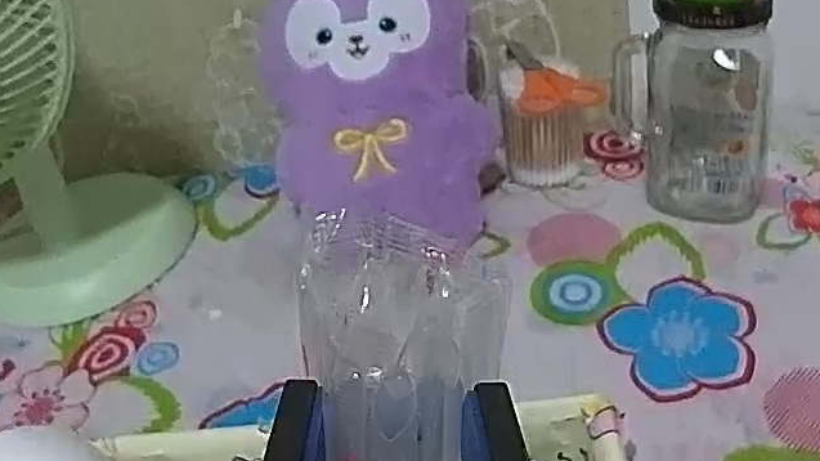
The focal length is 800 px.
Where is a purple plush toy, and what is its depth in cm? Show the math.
Pixel: (366, 36)
Endpoints: (275, 103), (465, 69)
Apparent size = √((465 - 275)² + (103 - 69)²) = 193 px
Physical size ≈ 11.9 cm
Depth = focal length × physical size / apparent size = 800 × 11.9 / 193 = 49.3 cm
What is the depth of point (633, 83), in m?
0.508
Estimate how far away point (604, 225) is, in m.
0.479
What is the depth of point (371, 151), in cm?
46.3
